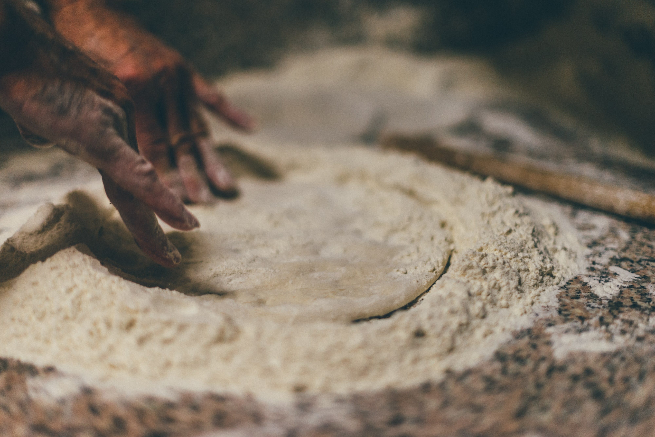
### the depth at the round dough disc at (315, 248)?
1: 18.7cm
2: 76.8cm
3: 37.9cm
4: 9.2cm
3

